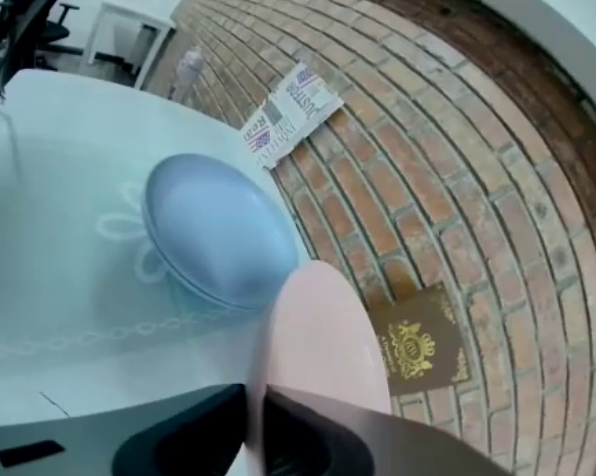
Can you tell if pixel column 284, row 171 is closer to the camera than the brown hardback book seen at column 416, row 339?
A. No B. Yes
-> A. No
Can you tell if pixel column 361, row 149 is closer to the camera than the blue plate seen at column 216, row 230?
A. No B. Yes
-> A. No
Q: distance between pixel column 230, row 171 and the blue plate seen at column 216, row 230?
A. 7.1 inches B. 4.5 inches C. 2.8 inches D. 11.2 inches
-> B. 4.5 inches
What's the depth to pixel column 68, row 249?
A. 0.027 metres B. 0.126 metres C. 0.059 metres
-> B. 0.126 metres
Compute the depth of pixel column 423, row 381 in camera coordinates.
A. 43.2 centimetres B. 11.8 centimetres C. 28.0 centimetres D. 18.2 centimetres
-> C. 28.0 centimetres
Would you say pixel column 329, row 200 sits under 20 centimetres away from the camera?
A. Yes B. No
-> B. No
